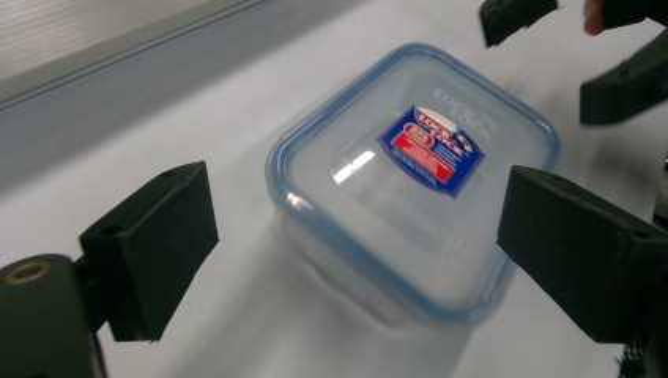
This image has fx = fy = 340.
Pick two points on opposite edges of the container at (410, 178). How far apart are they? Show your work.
Physical size ~ 12.3 cm
Edge pixels: (341, 290), (483, 77)
Apparent size = sqrt((483 - 341)**2 + (290 - 77)**2) = 256 px
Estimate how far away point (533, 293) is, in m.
0.173
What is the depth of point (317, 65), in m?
0.230
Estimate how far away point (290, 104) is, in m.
0.206
